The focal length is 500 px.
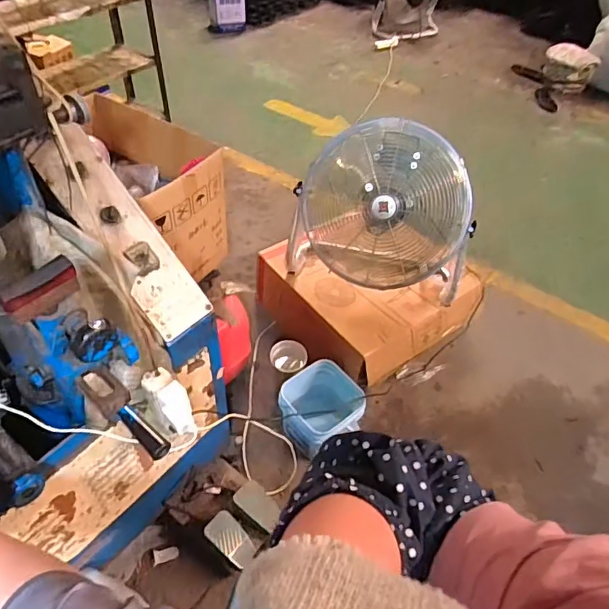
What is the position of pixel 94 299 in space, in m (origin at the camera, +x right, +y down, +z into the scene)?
(-0.374, -0.009, 0.885)

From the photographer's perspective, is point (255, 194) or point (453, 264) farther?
point (255, 194)

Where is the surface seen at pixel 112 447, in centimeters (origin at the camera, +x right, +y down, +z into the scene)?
(-37.9, 28.3, 98.1)

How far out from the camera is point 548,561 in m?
0.25

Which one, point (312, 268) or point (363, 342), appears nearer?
point (363, 342)

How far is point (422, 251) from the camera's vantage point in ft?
5.58

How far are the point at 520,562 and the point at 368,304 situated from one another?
55.67 inches

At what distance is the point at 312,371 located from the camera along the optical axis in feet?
4.93

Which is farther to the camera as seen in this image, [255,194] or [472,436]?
[255,194]

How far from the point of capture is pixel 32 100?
0.71 meters

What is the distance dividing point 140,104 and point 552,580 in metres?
2.29

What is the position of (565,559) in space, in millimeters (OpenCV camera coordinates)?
(127, 124, 242)

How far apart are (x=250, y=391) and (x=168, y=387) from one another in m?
0.76

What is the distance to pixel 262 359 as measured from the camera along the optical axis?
68.63 inches

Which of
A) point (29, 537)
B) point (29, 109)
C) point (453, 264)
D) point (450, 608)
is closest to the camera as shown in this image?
point (450, 608)

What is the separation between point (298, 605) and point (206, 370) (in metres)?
1.01

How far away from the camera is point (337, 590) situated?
144mm

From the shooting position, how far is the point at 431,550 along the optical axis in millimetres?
306

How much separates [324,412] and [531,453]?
2.271 feet

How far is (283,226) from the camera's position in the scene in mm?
2220

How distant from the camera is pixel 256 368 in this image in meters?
1.74

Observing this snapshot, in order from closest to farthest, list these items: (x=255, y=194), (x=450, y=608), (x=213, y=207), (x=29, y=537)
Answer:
(x=450, y=608) < (x=29, y=537) < (x=213, y=207) < (x=255, y=194)

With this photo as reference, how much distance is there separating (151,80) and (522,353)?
1845 mm
